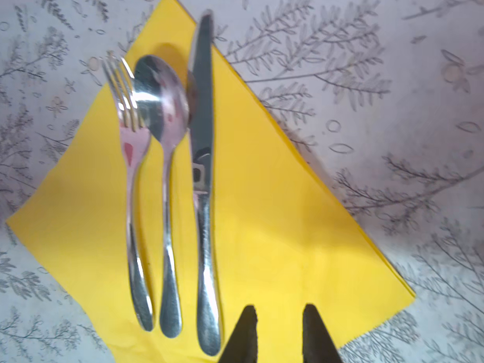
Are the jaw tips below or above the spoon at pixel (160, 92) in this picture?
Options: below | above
below
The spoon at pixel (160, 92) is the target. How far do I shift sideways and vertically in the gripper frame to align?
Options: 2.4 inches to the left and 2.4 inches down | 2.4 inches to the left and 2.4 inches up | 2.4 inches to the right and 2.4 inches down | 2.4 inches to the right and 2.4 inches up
2.4 inches to the left and 2.4 inches up
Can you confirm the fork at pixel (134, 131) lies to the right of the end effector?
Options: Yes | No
No
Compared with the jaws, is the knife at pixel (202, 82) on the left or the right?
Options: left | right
left
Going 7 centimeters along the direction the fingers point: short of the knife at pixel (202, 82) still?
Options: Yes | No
Yes
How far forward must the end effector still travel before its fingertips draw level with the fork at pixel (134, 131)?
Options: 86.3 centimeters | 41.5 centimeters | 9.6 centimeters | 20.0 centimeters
9.6 centimeters
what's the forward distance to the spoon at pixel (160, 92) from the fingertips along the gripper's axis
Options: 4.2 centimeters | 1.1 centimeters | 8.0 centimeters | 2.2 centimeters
8.0 centimeters
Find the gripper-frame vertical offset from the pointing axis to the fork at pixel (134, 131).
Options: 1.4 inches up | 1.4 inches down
1.4 inches up
